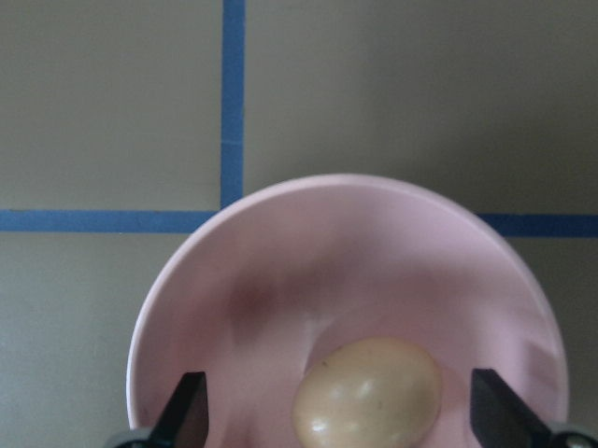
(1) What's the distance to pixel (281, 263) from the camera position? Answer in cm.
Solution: 17.3 centimetres.
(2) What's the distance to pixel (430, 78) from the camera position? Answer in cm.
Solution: 18.6 centimetres.
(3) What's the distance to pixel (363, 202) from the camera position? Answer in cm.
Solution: 15.1 centimetres.
